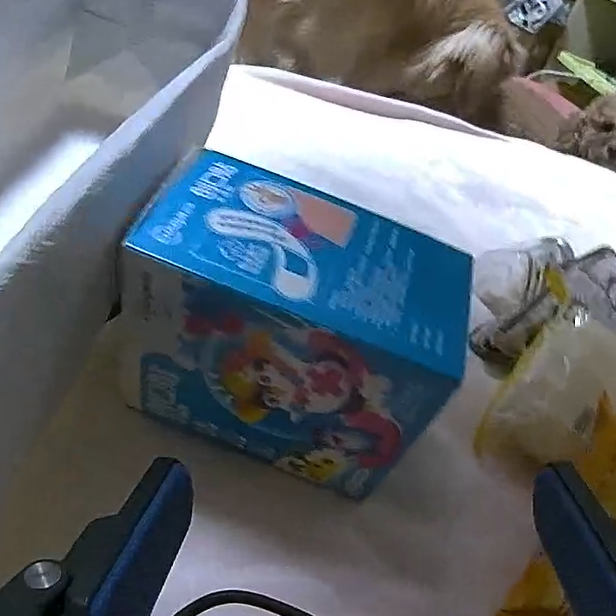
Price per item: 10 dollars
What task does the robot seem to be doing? Picking up a blue box
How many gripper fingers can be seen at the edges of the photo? Two gripper fingers can be seen.
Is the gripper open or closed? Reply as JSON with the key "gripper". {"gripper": "open"}
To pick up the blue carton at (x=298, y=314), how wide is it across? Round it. I'd estimate 4 inches.
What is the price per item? The price per item is 10 dollars.
